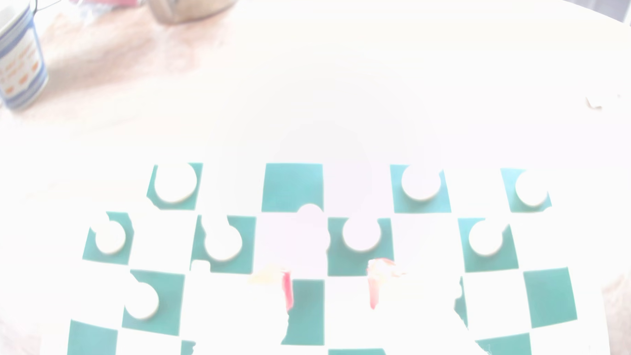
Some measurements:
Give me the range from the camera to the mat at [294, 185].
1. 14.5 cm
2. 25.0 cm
2
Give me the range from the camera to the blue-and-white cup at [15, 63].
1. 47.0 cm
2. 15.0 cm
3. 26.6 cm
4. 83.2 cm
3
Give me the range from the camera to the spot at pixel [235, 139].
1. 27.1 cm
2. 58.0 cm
1
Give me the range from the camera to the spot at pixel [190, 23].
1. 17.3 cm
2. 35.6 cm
2
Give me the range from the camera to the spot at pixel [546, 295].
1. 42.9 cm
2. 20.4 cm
2
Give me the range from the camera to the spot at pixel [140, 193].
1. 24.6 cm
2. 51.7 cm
1
